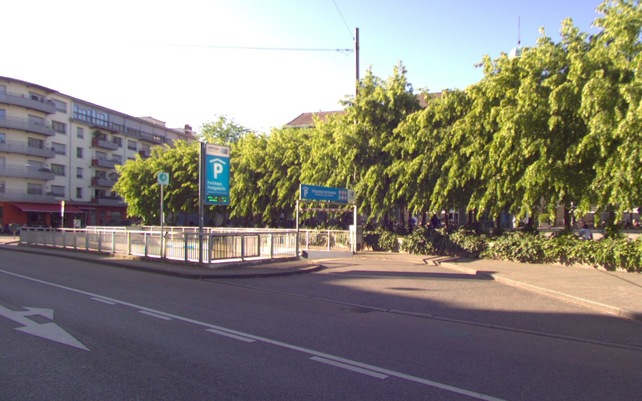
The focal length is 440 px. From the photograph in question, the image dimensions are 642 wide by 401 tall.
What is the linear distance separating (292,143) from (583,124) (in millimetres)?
17813

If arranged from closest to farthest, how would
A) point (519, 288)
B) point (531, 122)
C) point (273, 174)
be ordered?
point (519, 288), point (531, 122), point (273, 174)

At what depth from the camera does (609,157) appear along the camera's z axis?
12.6m

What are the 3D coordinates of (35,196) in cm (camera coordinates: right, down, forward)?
(-3528, -41, 5478)

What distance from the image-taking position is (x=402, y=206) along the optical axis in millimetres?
21255

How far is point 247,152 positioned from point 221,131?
25565 millimetres

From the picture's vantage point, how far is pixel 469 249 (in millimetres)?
16495

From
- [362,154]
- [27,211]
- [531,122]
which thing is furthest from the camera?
[27,211]

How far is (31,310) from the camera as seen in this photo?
7.43 meters

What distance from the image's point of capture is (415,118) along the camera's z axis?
18.5 m

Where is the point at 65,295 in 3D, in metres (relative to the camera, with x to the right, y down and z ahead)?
(-5.28, 1.92, 9.11)

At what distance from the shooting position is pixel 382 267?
14998 mm

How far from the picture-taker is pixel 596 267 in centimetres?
1299

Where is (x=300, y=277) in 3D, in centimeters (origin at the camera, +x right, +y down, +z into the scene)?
(-56, 215, 1250)

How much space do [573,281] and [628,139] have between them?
14.4 ft

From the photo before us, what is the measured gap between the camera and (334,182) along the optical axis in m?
22.2

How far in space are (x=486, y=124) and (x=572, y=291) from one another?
7.82m

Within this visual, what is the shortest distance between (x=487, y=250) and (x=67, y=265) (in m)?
15.6

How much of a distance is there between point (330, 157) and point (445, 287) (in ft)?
43.4

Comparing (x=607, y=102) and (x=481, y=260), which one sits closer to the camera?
(x=607, y=102)

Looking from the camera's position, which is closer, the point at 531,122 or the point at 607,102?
the point at 607,102

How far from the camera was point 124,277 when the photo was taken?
12.6 m

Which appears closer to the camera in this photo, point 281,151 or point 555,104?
point 555,104
